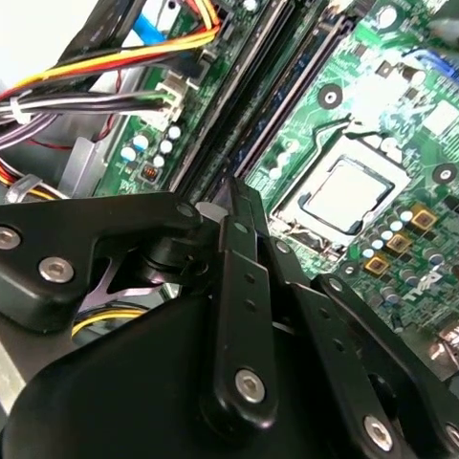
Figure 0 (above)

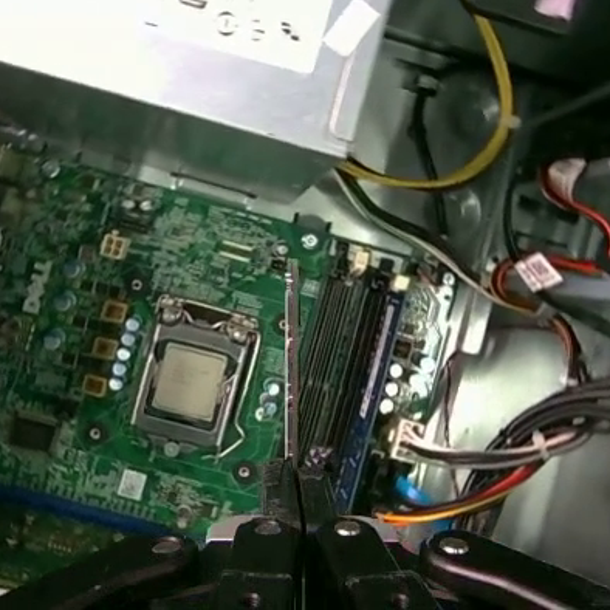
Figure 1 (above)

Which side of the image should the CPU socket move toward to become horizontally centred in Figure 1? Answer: Right
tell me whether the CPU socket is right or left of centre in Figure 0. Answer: Right
